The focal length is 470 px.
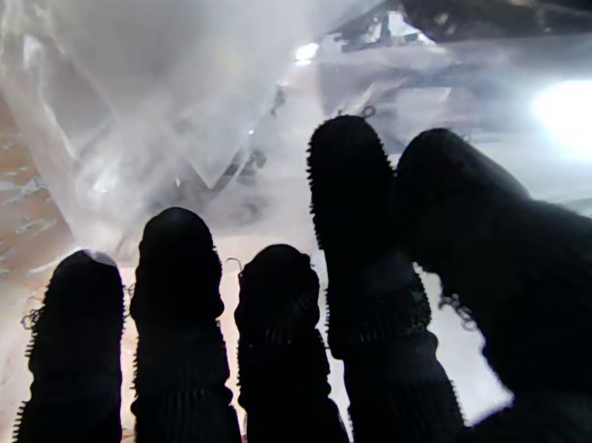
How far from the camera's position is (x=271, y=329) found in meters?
0.116

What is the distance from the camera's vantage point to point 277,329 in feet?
0.379

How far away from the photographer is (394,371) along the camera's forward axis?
10.3cm

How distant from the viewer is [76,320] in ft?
0.349

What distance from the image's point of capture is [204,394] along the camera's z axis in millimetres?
105

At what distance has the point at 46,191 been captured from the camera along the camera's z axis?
233 millimetres

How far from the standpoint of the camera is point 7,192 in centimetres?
20.6

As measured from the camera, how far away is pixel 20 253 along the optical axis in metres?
0.210

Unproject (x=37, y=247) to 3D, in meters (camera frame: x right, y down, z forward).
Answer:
(-0.128, 0.013, 0.222)

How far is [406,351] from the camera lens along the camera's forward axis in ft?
0.346
